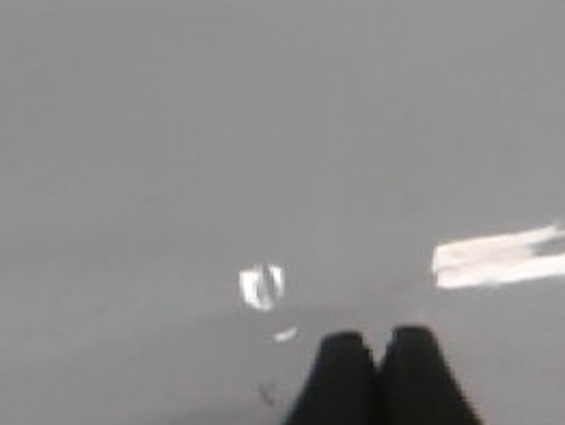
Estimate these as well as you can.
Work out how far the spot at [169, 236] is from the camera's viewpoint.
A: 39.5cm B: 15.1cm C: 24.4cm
B
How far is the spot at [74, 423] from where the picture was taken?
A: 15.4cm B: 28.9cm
A
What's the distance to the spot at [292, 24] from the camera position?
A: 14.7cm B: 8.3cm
A
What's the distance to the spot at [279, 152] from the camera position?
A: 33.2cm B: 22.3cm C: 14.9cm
C
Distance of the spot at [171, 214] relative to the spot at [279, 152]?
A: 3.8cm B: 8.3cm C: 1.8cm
C
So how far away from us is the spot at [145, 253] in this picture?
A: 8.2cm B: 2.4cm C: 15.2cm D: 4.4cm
C
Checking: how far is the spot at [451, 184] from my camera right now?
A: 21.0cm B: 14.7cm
B
